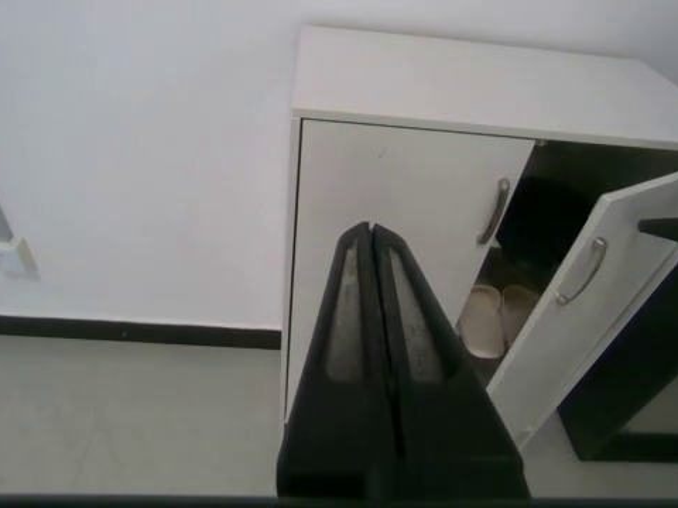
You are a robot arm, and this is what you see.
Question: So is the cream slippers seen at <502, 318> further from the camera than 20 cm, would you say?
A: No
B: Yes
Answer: B

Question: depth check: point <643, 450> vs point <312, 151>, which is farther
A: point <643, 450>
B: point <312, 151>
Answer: A

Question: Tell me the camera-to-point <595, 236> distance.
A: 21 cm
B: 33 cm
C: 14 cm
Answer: B

